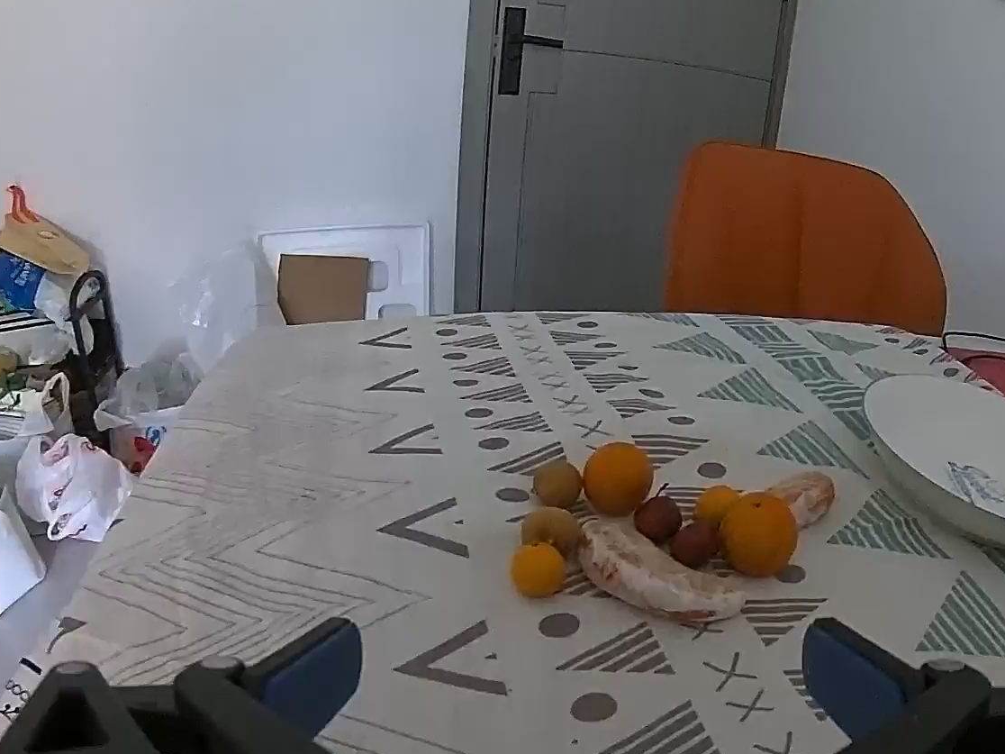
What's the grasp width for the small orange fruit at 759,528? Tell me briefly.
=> Maybe 39 mm.
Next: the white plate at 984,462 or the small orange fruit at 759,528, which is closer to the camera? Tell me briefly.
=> The small orange fruit sits closer.
